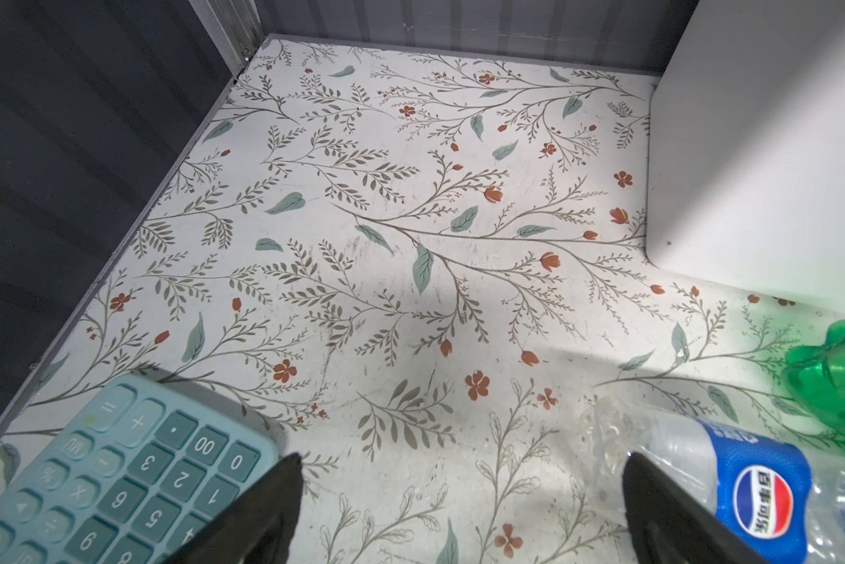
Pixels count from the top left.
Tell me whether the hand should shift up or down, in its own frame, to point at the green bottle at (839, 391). down
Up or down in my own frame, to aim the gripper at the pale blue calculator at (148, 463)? down
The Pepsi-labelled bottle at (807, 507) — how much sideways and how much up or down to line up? right: 15.2cm / down: 5.5cm
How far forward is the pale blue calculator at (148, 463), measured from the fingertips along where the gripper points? ~5.7cm
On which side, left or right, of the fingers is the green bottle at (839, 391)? right
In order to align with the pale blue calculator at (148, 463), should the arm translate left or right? left
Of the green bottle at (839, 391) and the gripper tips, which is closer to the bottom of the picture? the gripper tips
